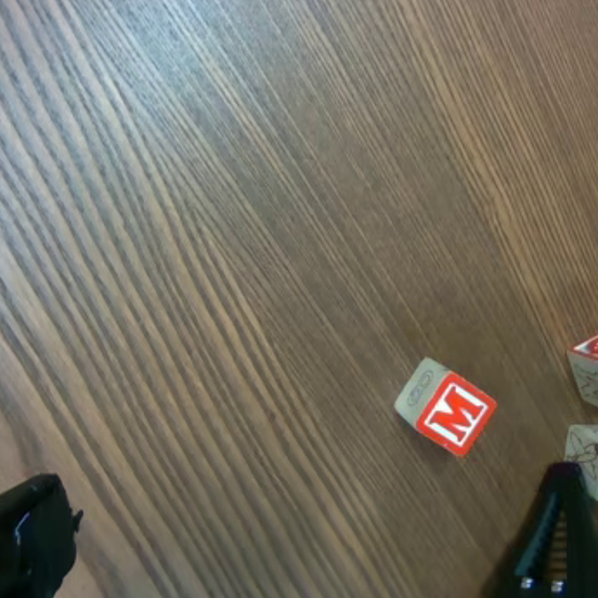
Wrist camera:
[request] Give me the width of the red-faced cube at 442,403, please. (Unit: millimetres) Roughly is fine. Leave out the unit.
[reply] 40
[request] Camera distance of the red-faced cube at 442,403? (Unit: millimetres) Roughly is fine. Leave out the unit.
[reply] 251
